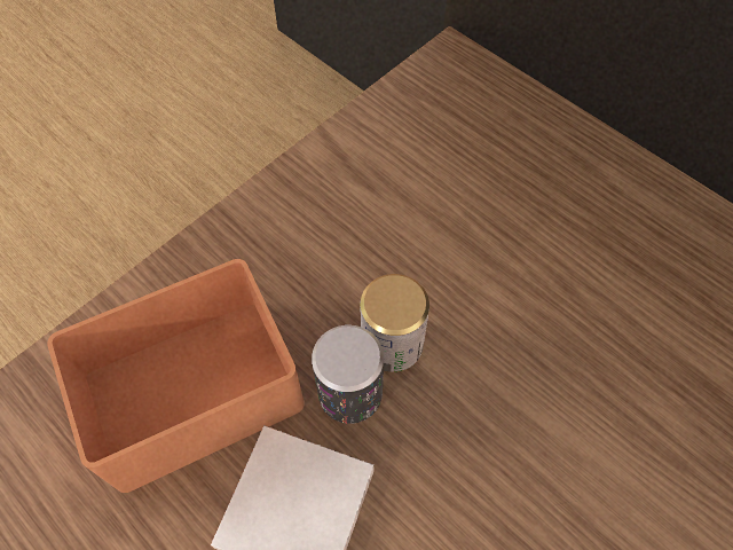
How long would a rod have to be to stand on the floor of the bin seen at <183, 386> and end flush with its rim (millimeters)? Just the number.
101
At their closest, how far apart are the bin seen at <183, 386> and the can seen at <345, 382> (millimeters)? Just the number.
17
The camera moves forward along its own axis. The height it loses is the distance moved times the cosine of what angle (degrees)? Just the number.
30
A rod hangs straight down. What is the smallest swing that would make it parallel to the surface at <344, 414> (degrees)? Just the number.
0
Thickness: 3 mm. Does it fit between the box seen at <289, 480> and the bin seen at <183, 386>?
yes
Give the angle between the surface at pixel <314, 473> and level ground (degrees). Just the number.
0
